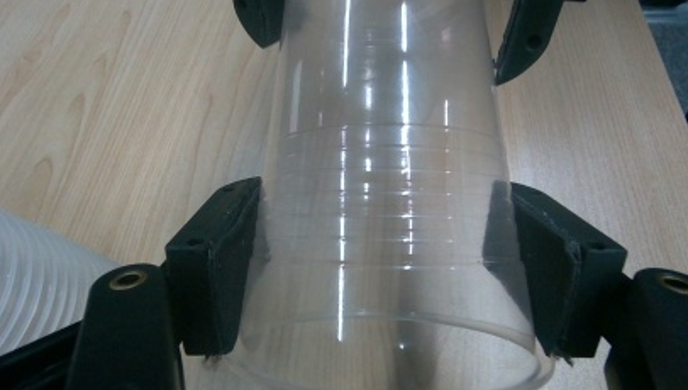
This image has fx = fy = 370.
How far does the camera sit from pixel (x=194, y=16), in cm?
The depth is 26.5 centimeters.
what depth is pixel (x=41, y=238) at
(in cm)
12.7 centimeters.
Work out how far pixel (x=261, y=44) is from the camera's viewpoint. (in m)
Roughly 0.110 meters from the viewpoint.
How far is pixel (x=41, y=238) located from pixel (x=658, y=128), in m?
Roughly 0.269 meters.
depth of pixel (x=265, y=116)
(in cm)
21.2 centimeters.
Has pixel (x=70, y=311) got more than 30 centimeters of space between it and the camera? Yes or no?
No
